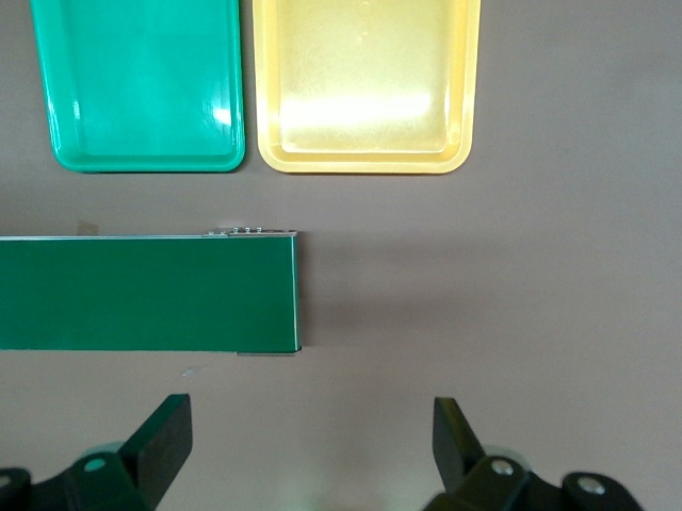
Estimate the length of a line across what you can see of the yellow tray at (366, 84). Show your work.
Actual size: about 26.4 cm
Opposite edges: (257, 86), (474, 86)
Apparent size = 474 - 257 = 217 px
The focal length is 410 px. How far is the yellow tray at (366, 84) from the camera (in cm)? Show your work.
Distance from the camera = focal length * actual size / apparent size = 410 * 26.4 / 217 = 49.9 cm
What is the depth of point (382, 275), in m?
0.574
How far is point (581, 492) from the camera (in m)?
0.094
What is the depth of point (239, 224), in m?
0.568
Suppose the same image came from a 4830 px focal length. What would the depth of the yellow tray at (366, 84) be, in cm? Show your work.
Distance from the camera = focal length * actual size / apparent size = 4830 * 26.4 / 217 = 587.6 cm
